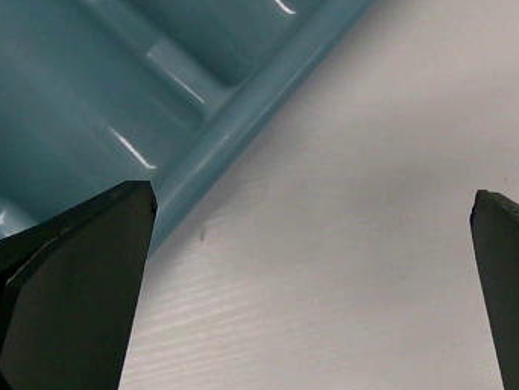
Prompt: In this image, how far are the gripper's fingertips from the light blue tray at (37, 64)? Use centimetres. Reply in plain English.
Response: 27.0 cm in a straight line.

